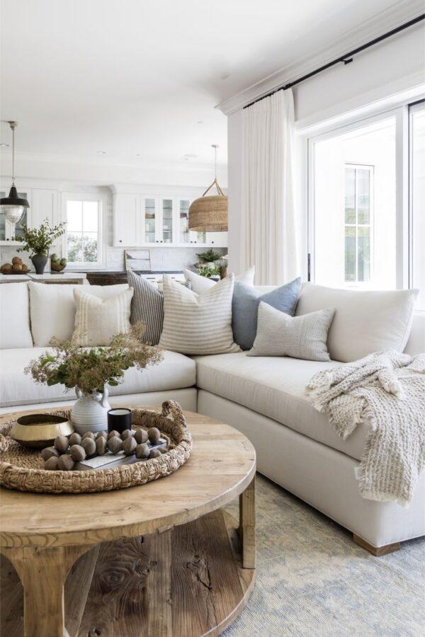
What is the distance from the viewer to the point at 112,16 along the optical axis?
367 centimetres

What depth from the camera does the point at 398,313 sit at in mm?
2656

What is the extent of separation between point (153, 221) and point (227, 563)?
764 cm

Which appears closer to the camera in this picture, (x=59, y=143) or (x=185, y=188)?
(x=59, y=143)

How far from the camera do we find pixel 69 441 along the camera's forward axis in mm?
1631

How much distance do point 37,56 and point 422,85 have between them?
3018mm

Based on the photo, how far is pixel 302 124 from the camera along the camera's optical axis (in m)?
4.60

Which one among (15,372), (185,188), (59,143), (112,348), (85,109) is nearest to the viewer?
(112,348)

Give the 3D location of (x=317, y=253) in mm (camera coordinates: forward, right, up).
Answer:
(4824, 953, 594)

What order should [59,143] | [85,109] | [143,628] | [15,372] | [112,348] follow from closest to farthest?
[143,628] → [112,348] → [15,372] → [85,109] → [59,143]

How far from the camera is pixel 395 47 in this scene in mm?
3541

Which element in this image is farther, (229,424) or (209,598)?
(229,424)

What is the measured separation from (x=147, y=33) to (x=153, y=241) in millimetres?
5059

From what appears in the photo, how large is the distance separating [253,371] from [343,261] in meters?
2.24

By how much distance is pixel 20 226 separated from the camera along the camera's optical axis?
26.7ft

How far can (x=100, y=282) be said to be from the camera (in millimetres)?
6137

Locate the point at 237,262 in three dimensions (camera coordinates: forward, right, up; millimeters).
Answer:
(5492, 259, 581)

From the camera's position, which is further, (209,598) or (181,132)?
(181,132)

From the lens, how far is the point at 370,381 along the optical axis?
2.06 meters

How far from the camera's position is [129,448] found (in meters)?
1.60

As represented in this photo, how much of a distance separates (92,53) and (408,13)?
2412mm

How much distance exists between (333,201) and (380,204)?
582mm

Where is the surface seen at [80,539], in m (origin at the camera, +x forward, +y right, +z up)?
(1.16, -0.29, -0.48)
